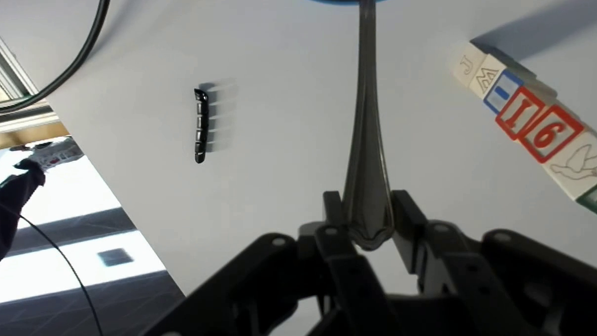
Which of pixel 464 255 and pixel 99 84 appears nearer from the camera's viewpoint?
pixel 464 255

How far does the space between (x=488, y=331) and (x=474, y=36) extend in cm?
30.8

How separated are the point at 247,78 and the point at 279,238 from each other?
231mm

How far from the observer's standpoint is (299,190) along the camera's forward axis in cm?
41.7

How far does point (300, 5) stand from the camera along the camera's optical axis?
0.288m

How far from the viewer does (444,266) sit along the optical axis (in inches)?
4.09

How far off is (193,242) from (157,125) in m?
0.175

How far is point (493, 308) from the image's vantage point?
3.14 inches

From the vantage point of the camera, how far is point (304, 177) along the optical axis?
1.331 ft

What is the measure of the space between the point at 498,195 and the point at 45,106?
56.4 centimetres

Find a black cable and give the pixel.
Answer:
[73,64]

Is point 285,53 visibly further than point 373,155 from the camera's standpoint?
Yes

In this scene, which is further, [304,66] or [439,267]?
[304,66]

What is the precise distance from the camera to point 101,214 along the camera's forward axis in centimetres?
192.5

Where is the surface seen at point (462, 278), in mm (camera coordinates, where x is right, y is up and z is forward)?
(43, -29, 93)

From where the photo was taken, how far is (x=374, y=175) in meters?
0.165

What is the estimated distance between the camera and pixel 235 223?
17.48 inches

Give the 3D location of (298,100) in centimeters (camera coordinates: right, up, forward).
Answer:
(0.0, 6.3, 34.2)
